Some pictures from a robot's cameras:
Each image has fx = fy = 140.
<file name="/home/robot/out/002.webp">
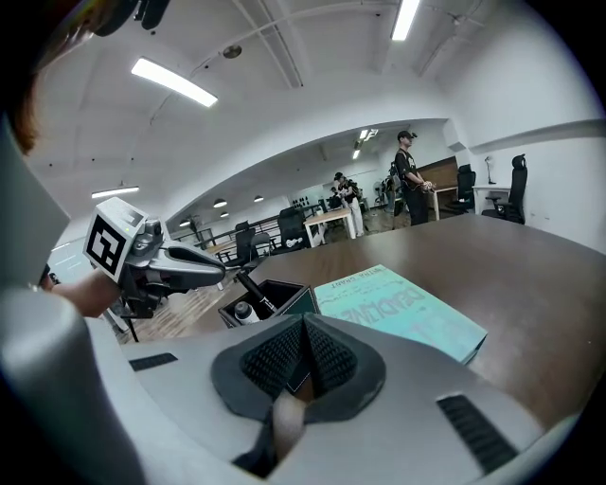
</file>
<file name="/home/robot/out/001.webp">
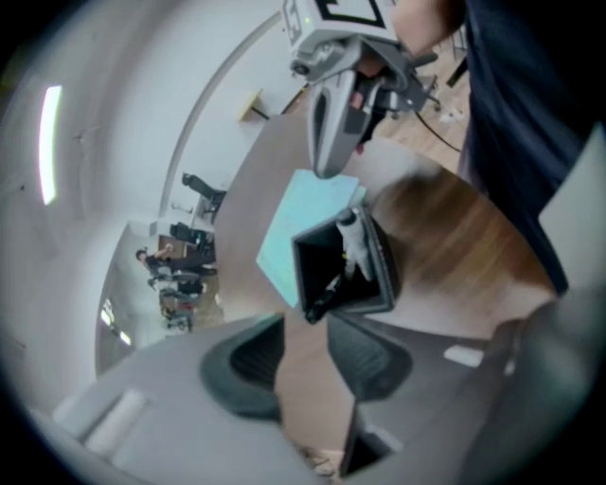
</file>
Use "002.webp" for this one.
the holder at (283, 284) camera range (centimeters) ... 19
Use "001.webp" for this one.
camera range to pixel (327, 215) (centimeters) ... 24
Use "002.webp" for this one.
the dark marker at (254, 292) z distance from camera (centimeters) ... 18
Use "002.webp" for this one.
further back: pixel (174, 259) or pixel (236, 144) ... pixel (236, 144)
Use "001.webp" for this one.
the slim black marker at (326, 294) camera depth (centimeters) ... 14
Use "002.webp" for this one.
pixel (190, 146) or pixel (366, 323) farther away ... pixel (190, 146)
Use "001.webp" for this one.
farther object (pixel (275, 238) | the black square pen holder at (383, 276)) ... pixel (275, 238)
